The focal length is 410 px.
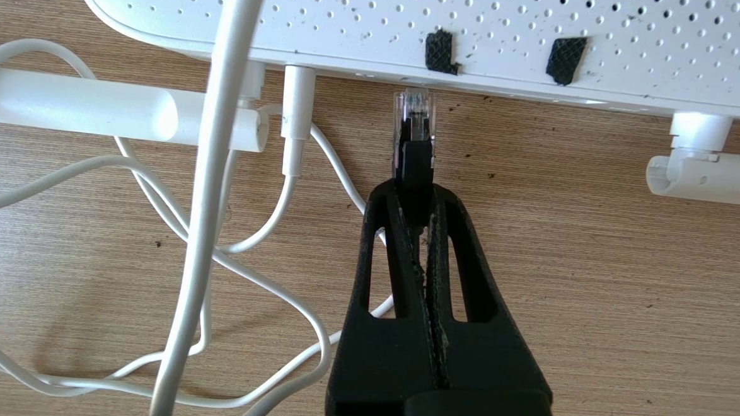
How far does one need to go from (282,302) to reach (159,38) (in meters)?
0.095

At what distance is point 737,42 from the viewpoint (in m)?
0.096

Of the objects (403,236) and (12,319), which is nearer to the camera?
(403,236)

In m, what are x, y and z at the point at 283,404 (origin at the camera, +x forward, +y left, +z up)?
(0.166, 0.036, -0.081)

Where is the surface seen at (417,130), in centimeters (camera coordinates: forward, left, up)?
(11.3, -1.3, 2.1)

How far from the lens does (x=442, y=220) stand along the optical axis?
0.349 ft

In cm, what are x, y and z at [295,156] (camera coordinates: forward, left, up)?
(11.4, 2.1, 1.4)

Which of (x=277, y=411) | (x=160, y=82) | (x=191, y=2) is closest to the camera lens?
(x=191, y=2)

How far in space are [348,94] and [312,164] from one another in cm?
2.6

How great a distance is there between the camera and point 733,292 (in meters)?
0.150

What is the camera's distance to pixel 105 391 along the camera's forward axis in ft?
0.538

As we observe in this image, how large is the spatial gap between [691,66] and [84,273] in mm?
200

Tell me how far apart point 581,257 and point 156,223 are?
0.154 meters

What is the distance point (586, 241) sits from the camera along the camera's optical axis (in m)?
0.146

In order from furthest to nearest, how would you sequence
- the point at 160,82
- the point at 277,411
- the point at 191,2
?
the point at 277,411, the point at 160,82, the point at 191,2

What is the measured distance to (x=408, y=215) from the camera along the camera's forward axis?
11.7 cm

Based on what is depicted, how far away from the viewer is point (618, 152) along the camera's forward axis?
0.139m

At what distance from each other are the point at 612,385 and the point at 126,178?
7.94 inches

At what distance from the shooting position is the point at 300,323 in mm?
154

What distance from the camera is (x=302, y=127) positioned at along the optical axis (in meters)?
0.112

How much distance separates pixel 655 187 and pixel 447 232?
2.72 inches

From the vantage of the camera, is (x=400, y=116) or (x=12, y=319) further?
(x=12, y=319)
